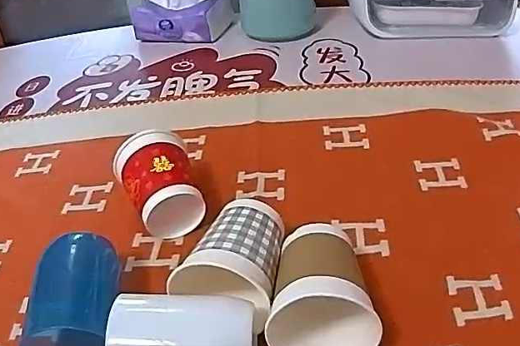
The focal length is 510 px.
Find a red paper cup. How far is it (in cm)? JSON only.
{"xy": [157, 184], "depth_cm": 43.0}
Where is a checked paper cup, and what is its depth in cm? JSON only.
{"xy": [234, 256], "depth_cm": 34.0}
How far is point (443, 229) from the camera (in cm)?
41.7
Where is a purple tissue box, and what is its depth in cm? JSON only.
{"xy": [182, 17], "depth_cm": 75.9}
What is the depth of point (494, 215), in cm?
41.9
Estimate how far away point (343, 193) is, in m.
0.470
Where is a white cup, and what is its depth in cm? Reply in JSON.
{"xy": [178, 343], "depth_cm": 31.2}
